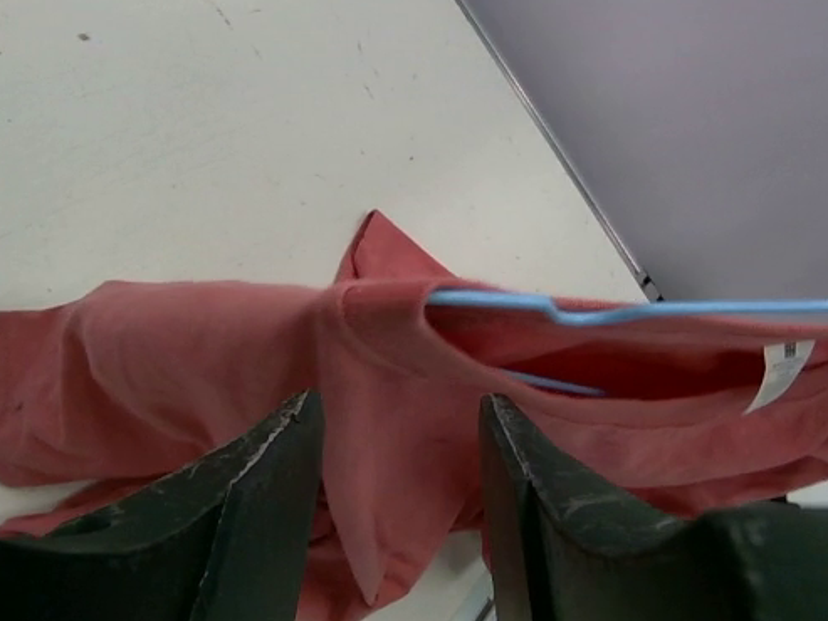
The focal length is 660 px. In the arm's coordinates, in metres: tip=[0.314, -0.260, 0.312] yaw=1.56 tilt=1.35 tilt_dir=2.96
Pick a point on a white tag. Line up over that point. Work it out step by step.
White tag: at (776, 373)
Where the gripper would land: (103, 526)
Error right in the picture: about 0.160 m
Error up in the picture: about 0.039 m
Picture right, in the arm's axes = (cos(yaw), sin(yaw)) = (cos(1.56), sin(1.56)) = (0.011, 1.000)
Picture up, in the arm's axes = (-sin(yaw), cos(yaw)) = (-1.000, 0.011)
Move = error right * picture right + error up * picture up = 0.160 * (0.011, 1.000) + 0.039 * (-1.000, 0.011) = (-0.037, 0.160) m
New position = tip + move = (0.314, -0.260) + (-0.037, 0.160) = (0.277, -0.100) m
Distance to move = sqrt((-0.037)^2 + 0.160^2) = 0.164 m
Already lined up (within 0.02 m)? 0.164 >= 0.02, so no
